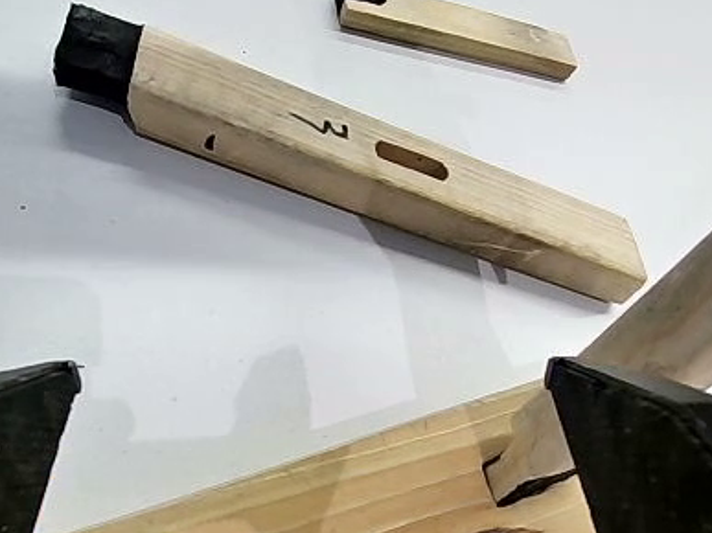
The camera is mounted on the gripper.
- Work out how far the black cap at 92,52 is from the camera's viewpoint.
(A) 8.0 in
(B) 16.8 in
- A
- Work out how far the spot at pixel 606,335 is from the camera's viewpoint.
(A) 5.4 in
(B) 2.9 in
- A
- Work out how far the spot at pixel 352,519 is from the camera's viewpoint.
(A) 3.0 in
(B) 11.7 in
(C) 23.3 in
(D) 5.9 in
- D
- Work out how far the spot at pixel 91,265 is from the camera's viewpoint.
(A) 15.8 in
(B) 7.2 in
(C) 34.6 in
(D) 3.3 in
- B
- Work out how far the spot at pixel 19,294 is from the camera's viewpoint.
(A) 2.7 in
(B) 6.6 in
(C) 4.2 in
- B
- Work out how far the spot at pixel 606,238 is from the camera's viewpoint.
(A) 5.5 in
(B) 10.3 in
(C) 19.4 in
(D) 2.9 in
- B
